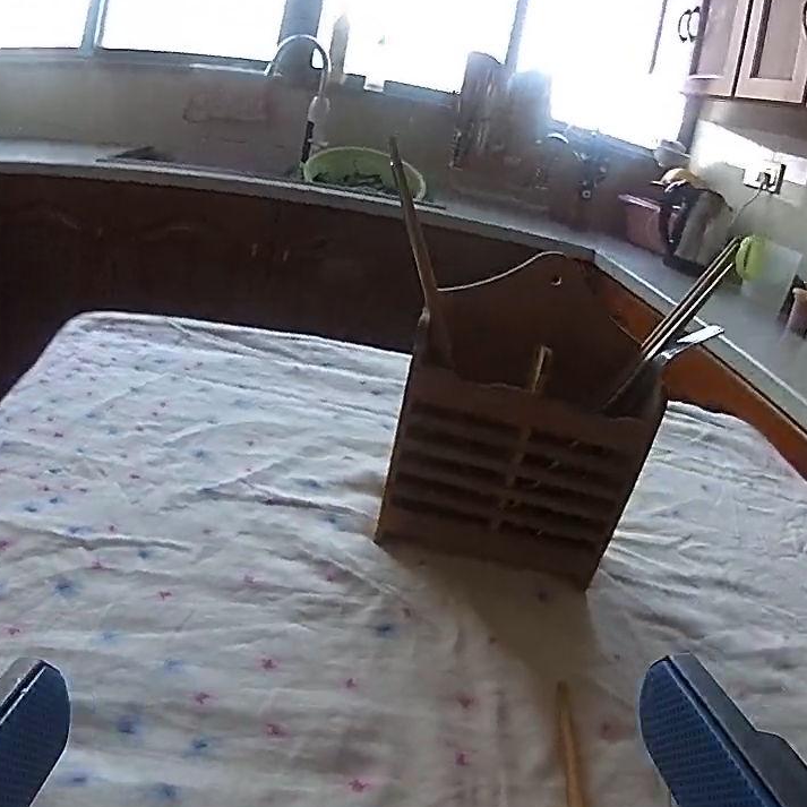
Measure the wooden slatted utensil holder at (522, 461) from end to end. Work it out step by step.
Actual size: about 19.5 cm
Opposite edges: (497, 560), (566, 257)
Size in the image = sqrt((566 - 497)^2 + (560 - 257)^2) = 311 px
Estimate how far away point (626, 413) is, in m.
0.40
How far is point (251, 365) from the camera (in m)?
0.64
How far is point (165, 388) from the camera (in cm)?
56.8
